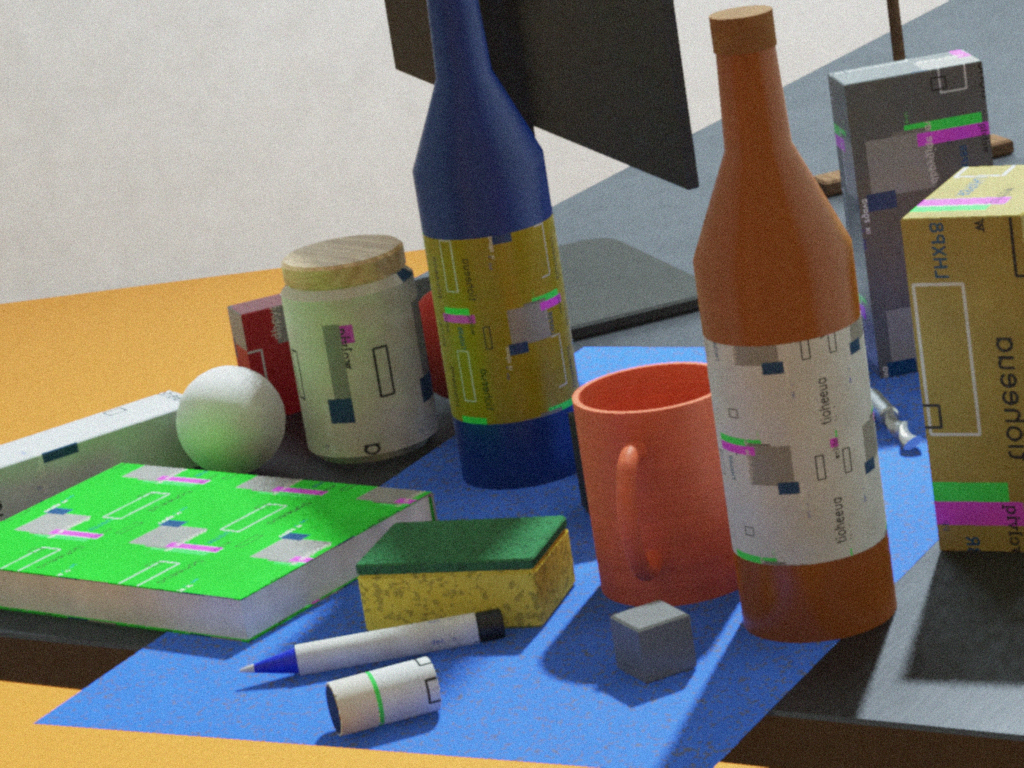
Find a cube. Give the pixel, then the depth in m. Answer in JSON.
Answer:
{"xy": [653, 641], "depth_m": 1.449}

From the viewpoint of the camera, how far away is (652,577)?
152.4cm

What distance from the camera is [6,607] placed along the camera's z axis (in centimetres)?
169.8

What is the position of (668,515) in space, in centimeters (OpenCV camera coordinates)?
(7.8, 6.6, 153.2)

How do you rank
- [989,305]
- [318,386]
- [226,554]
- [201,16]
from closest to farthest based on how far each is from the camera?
[989,305] < [226,554] < [318,386] < [201,16]

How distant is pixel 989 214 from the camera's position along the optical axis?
1.497 meters

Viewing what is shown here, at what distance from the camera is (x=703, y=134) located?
2605 mm

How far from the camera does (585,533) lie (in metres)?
1.672

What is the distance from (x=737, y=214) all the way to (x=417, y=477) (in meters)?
0.440

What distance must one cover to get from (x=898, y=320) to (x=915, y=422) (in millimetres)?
101

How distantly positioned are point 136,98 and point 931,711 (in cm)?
392.5

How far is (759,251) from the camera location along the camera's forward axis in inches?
55.94

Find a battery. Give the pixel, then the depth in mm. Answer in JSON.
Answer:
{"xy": [383, 696], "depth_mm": 1441}

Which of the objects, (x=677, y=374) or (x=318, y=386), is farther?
(x=318, y=386)

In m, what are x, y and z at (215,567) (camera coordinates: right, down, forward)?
(-0.158, 0.098, 1.636)

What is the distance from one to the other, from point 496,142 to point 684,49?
338.3cm

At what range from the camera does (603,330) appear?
2053mm

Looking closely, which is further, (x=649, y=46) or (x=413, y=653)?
(x=649, y=46)

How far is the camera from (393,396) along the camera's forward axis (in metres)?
1.845
